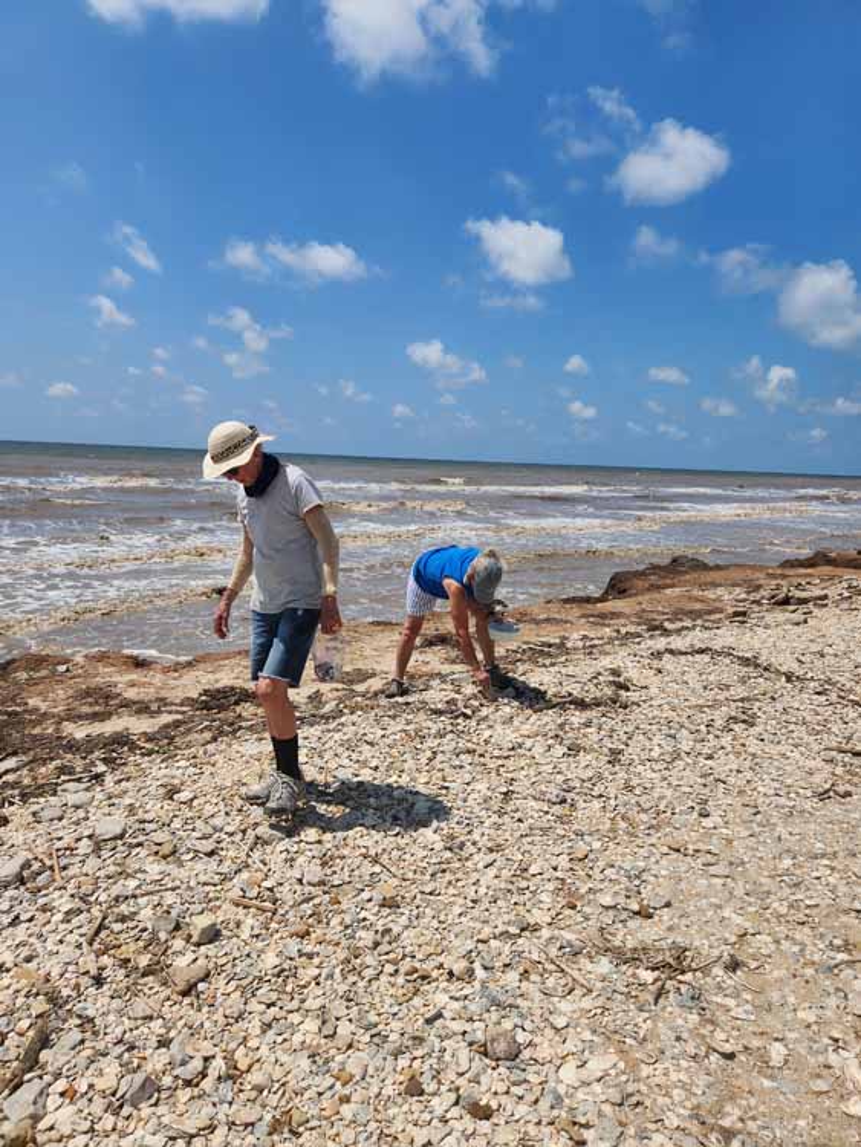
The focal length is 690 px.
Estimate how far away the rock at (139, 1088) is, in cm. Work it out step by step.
Edge pixels: (151, 1075), (127, 1106)
Actual span ~ 14.7 cm
Span in pixels = sqrt((151 - 127)**2 + (1106 - 1075)**2) = 39 px
Depth = focal length * actual span / span in pixels = 690 * 14.7 / 39 = 260.1 cm
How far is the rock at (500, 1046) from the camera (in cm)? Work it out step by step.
Edge pixels: (484, 1045), (520, 1046)
Actual span ~ 14.2 cm
Span in pixels = sqrt((520 - 484)**2 + (1046 - 1045)**2) = 36 px
Depth = focal length * actual span / span in pixels = 690 * 14.2 / 36 = 272.2 cm
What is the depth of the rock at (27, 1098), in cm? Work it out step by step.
Edge pixels: (2, 1103), (46, 1103)
Actual span ~ 16.1 cm
Span in pixels = 46 - 2 = 44 px
Depth = focal length * actual span / span in pixels = 690 * 16.1 / 44 = 252.5 cm
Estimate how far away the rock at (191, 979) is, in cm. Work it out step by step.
Edge pixels: (169, 983), (209, 970)
Actual span ~ 18.5 cm
Span in pixels = sqrt((209 - 169)**2 + (983 - 970)**2) = 42 px
Depth = focal length * actual span / span in pixels = 690 * 18.5 / 42 = 303.9 cm
